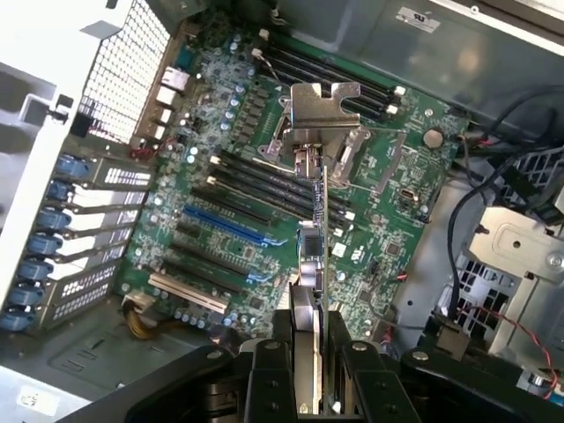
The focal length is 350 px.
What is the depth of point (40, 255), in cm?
25.6
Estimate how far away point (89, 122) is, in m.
0.241
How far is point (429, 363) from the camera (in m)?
0.097
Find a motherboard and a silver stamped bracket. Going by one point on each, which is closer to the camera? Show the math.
Motherboard: at (212, 251), depth ≈ 37.0 cm
Silver stamped bracket: at (512, 242), depth ≈ 28.0 cm
Depths: 28.0 < 37.0
Closer: silver stamped bracket
